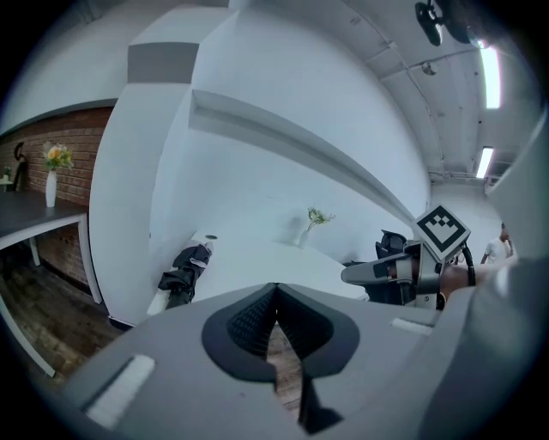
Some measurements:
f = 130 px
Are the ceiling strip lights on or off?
The ceiling strip lights are on.
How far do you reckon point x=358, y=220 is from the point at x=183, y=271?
1.434 m
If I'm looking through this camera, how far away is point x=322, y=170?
0.926 m
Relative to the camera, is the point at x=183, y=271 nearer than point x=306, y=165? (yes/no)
Yes
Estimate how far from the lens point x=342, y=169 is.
1.002 m
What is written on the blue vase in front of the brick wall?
The vase in front of the brick wall is white, not blue, and I can't see any writing on it.
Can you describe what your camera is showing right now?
I see a bright room with white walls, a brick section on the left and strip lights on the ceiling. There is a white table against the wall with a vase and some dark items on it, and another table with flowers stands to the left. A gripper with dark jaws is at the bottom, and another device with a black-and-white square marker is on the right.
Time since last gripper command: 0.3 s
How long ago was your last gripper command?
0.3 s ago
